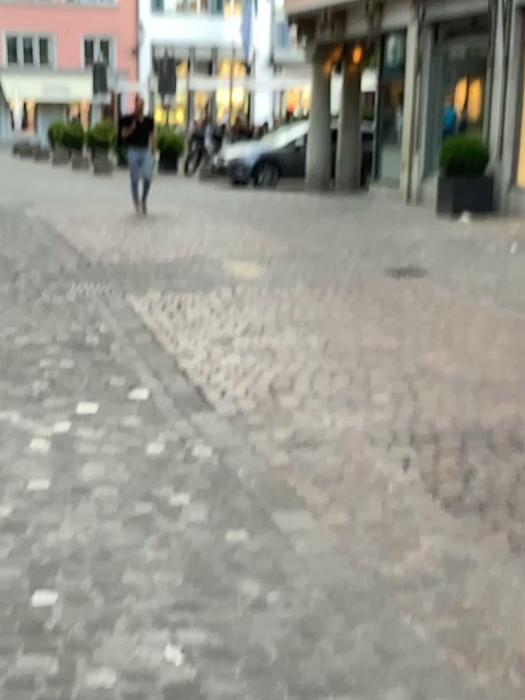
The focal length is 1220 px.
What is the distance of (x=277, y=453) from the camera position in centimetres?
488

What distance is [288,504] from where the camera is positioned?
14.0 ft

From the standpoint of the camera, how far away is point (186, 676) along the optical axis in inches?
114

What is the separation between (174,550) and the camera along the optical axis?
3.76 metres
